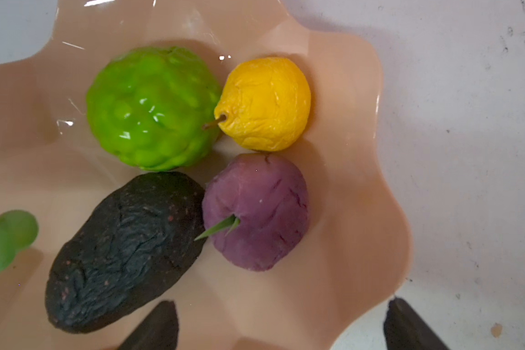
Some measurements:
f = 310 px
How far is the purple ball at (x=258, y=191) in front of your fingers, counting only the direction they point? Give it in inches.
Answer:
2.4 in
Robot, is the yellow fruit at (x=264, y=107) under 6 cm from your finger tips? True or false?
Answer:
false
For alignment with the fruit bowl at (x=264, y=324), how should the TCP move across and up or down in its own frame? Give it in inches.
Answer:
0.3 in left, 2.6 in down
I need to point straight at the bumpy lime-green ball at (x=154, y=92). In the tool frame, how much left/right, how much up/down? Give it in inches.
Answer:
2.5 in left, 1.5 in up
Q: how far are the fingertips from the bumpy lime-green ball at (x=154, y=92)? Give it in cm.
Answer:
11.4 cm
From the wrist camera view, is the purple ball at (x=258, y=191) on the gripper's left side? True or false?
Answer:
true
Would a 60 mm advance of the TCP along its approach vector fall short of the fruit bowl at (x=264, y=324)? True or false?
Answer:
false
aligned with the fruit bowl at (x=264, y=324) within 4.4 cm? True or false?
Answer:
false
